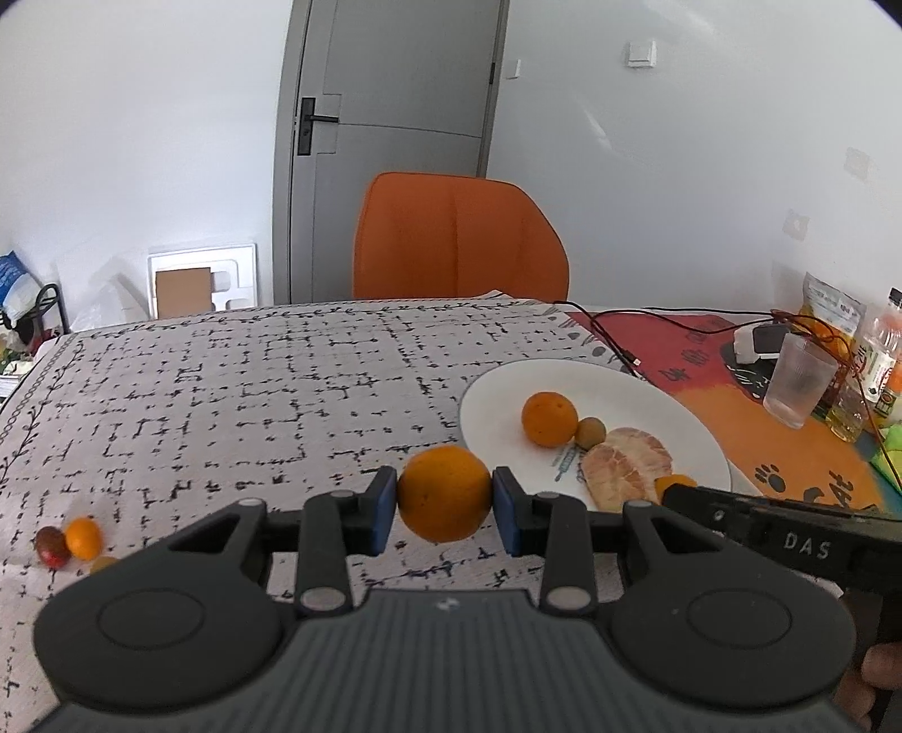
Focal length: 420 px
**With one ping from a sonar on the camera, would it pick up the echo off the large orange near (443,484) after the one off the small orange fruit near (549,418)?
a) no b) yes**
a) no

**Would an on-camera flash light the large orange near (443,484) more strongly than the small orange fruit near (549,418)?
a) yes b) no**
a) yes

